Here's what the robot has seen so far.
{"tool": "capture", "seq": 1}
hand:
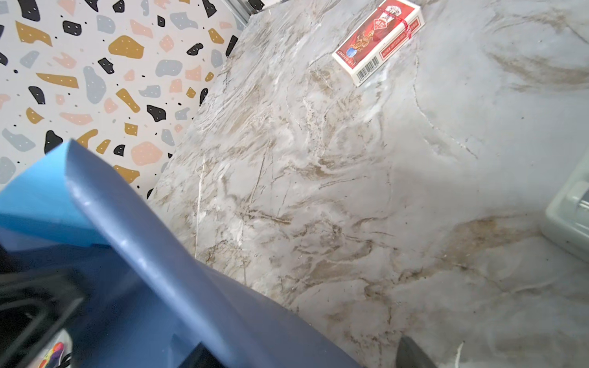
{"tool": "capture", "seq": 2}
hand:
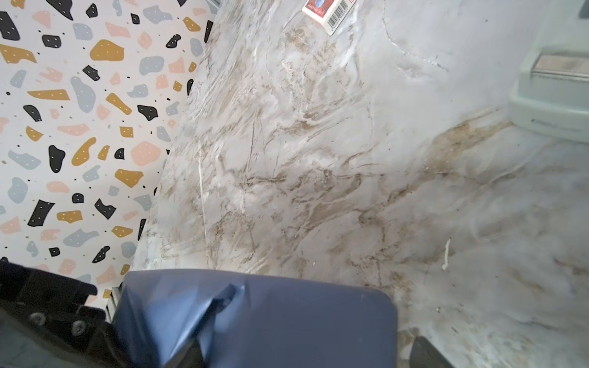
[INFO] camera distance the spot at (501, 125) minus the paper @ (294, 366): 2 inches.
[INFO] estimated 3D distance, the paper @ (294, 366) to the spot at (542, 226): 6 inches.
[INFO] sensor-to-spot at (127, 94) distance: 25 inches.
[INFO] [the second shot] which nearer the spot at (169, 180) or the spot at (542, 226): The spot at (542, 226).
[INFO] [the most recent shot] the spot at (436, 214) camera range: 7 inches.
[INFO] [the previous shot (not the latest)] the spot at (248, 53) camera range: 23 inches.
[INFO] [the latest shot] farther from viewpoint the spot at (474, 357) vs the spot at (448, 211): The spot at (448, 211).
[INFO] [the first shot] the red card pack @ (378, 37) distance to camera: 11 inches.
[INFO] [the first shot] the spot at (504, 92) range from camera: 8 inches.
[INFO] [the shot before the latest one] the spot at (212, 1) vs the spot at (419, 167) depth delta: 18 inches.
